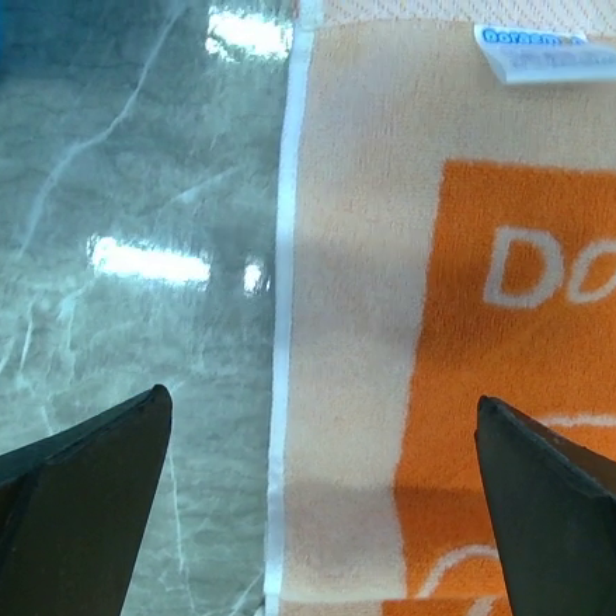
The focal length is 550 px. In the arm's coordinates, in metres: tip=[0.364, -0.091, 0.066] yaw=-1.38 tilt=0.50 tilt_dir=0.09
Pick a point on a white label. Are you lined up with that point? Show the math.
White label: at (524, 56)
Going straight down, the gripper lands at: (320, 333)
Error right in the image ≈ 0.055 m
Error up in the image ≈ 0.088 m
Image right, in the arm's axes = (cos(yaw), sin(yaw)) = (cos(-1.38), sin(-1.38)) = (0.190, -0.982)
Image up, in the arm's axes = (-sin(yaw), cos(yaw)) = (0.982, 0.190)
Move = error right · image right + error up · image up = 0.055 · (0.190, -0.982) + 0.088 · (0.982, 0.190) = (0.097, -0.037) m
Goal = tip + move = (0.364, -0.091) + (0.097, -0.037) = (0.461, -0.128) m
Distance to move = √(0.097² + (-0.037)²) = 0.104 m
Lined up (within 0.02 m)? 0.104 ≥ 0.02, so no
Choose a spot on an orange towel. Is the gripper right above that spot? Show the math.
Orange towel: at (571, 253)
Going straight down, the gripper lands at: (320, 333)
Error right in the image ≈ 0.085 m
Error up in the image ≈ 0.031 m
Image right, in the arm's axes = (cos(yaw), sin(yaw)) = (cos(-1.38), sin(-1.38)) = (0.190, -0.982)
Image up, in the arm's axes = (-sin(yaw), cos(yaw)) = (0.982, 0.190)
Move = error right · image right + error up · image up = 0.085 · (0.190, -0.982) + 0.031 · (0.982, 0.190) = (0.047, -0.078) m
Goal = tip + move = (0.364, -0.091) + (0.047, -0.078) = (0.411, -0.169) m
Distance to move = √(0.047² + (-0.078)²) = 0.091 m
Lined up (within 0.02 m)? 0.091 ≥ 0.02, so no
